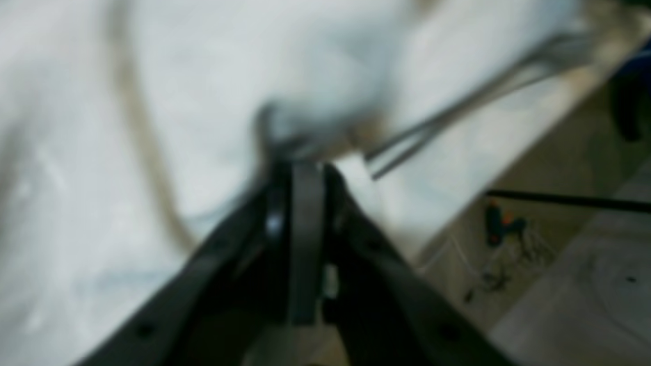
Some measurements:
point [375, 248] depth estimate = 4 inches
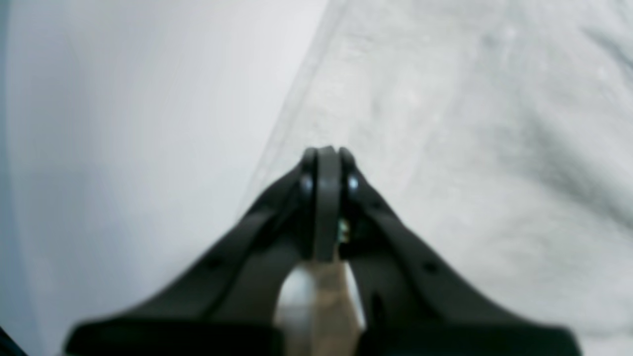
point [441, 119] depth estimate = 5 inches
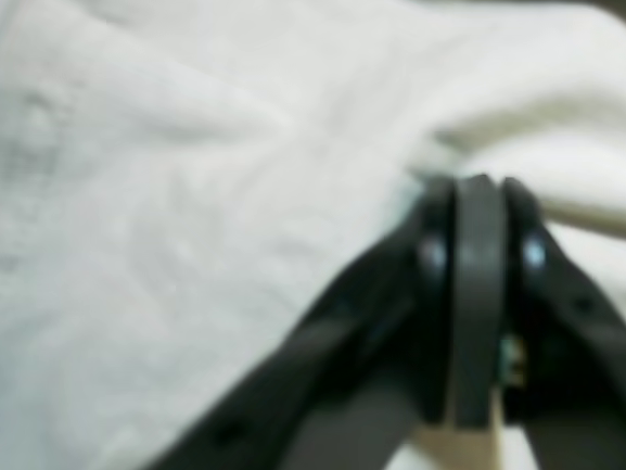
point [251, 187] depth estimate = 6 inches
